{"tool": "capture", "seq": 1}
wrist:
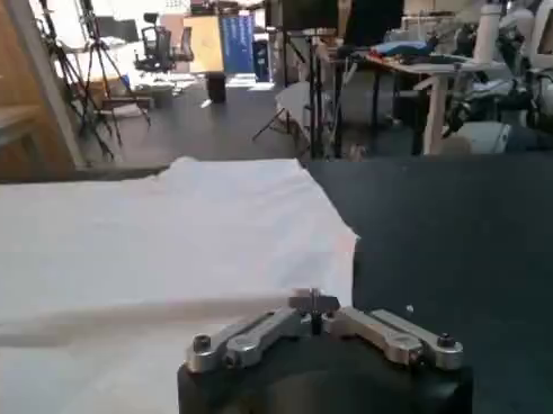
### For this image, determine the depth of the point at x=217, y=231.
Close to 38 centimetres.

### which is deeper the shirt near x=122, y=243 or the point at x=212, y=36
the point at x=212, y=36

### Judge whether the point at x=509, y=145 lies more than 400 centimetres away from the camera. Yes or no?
No.

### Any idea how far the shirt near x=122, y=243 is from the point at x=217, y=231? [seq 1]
They're about 10 centimetres apart.

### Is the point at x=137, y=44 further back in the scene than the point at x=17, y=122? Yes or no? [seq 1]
Yes.

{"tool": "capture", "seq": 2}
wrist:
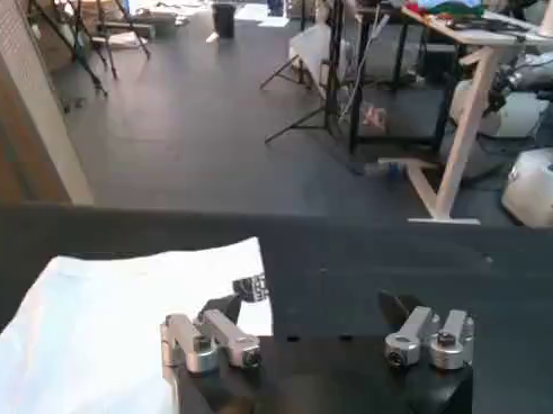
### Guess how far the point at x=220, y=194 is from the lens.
About 184 centimetres.

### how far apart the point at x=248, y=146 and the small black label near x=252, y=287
roughly 201 centimetres

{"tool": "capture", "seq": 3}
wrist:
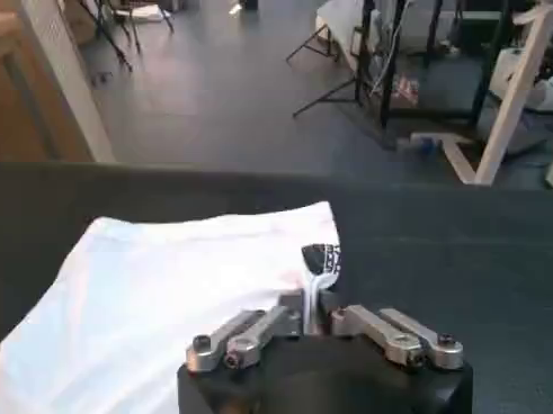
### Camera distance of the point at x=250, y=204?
29 centimetres or so.

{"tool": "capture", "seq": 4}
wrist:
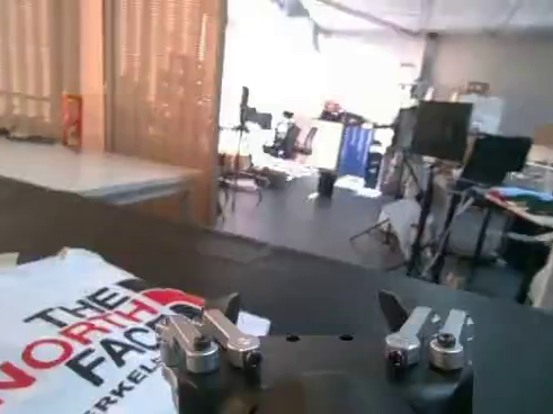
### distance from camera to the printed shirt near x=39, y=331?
I'd estimate 32 centimetres.

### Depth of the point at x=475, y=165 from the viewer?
The camera is 328 centimetres from the point at x=475, y=165.

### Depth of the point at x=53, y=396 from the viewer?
25 centimetres or so.

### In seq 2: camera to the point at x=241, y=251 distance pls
33 centimetres, roughly.

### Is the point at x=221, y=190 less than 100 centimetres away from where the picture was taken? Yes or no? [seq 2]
No.

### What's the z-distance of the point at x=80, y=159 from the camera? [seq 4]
Roughly 128 centimetres.

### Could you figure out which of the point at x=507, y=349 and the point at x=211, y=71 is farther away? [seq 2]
The point at x=211, y=71 sits farther back.

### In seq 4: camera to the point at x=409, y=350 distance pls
Somewhere near 13 centimetres.

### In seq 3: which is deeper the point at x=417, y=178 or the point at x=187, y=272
The point at x=417, y=178 is further.

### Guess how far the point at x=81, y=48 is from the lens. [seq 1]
It's 431 centimetres away.

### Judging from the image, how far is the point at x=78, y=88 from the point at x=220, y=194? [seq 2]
That's roughly 202 centimetres.

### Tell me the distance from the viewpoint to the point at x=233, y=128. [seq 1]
Approximately 386 centimetres.

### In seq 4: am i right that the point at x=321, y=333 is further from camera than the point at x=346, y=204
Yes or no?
No.

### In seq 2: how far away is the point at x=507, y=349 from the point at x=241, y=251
Roughly 22 centimetres.

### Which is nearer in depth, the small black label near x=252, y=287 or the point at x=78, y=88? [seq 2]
Should be the small black label near x=252, y=287.

